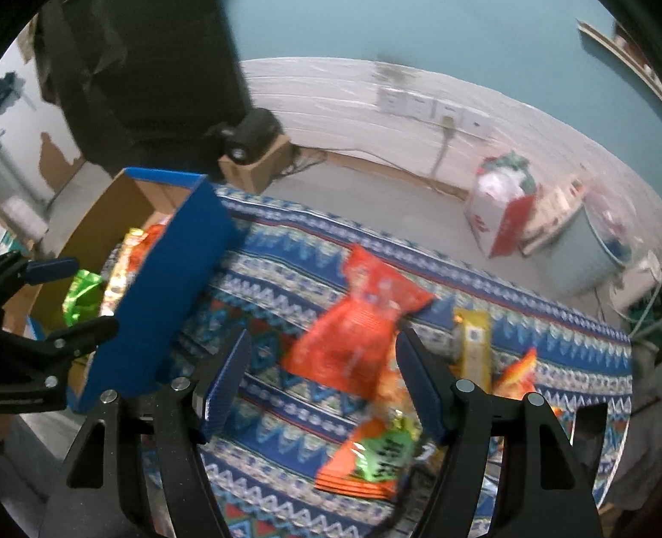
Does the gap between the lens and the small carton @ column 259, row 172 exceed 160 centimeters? No
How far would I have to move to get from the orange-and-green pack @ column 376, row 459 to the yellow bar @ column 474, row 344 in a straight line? 14.3 centimeters
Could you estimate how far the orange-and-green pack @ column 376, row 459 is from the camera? 17.7 centimeters
